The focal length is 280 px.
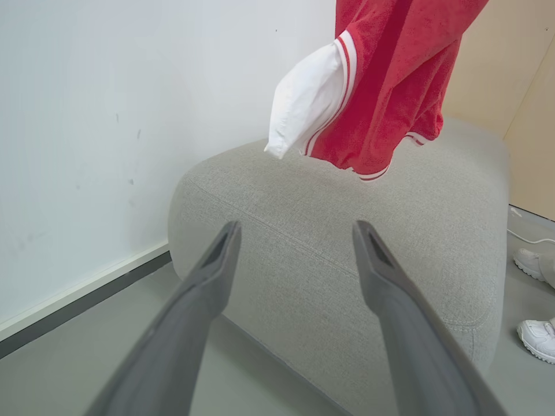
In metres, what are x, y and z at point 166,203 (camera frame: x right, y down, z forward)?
(-0.252, -0.010, 0.658)

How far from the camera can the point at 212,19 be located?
57.3 centimetres

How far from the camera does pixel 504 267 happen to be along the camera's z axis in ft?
1.351

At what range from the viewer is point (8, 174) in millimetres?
417

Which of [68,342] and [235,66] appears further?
[235,66]

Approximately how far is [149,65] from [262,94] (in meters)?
0.321

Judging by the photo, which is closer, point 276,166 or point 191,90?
point 276,166

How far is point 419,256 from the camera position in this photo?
355 mm

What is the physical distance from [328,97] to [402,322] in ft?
0.835

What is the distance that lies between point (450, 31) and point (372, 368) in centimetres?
38.0

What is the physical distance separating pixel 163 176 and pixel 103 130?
0.154 meters

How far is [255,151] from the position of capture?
0.562m

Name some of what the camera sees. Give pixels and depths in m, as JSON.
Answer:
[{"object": "clothing", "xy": [387, 87], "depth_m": 0.273}, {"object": "seat", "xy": [300, 231], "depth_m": 0.394}]

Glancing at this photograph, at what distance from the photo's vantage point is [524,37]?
1.075 m

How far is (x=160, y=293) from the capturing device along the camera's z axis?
65.2cm

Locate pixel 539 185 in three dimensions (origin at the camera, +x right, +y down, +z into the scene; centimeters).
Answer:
(123.5, -11.1, 119.9)

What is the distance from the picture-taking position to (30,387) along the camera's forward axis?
0.457m

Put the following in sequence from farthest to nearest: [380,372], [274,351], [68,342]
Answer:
[68,342], [274,351], [380,372]
